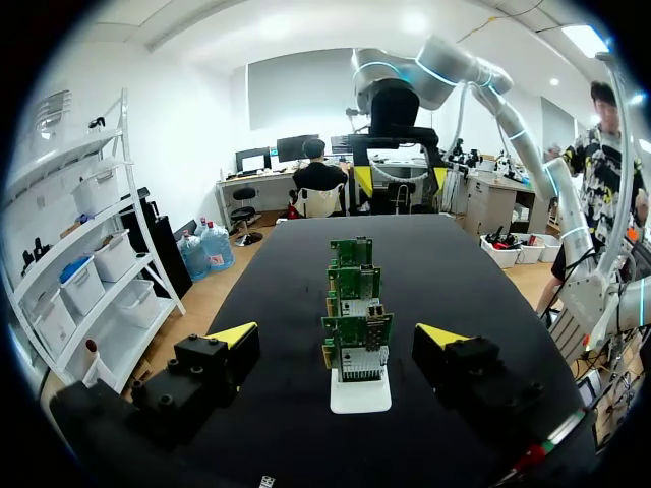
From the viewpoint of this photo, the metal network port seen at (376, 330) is 0.6 feet away.
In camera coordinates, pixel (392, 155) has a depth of 8.9 feet.
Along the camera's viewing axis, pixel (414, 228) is 2.3 feet out.
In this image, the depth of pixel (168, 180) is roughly 5.4 feet.
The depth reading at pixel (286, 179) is 9.6 feet.
